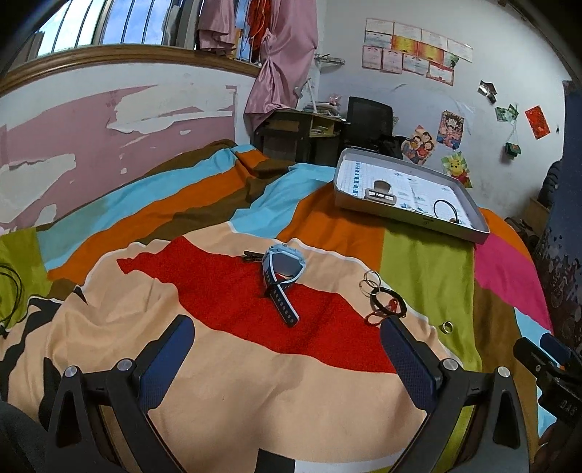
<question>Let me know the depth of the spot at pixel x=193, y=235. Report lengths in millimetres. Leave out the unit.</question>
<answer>349</answer>
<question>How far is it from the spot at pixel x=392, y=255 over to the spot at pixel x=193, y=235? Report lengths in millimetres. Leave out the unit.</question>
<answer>332</answer>
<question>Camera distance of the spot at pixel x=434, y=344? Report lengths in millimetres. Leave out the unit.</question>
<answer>227</answer>
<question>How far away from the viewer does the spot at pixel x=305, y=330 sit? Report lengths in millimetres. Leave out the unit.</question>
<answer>232</answer>
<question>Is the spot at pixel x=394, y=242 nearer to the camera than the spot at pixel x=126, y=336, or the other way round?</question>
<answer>spot at pixel x=126, y=336</answer>
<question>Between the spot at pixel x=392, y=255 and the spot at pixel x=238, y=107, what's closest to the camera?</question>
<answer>spot at pixel x=392, y=255</answer>
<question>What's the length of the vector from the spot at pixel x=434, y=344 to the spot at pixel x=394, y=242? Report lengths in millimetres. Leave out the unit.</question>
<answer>191</answer>
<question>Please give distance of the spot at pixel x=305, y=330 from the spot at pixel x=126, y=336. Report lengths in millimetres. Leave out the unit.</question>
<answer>195</answer>
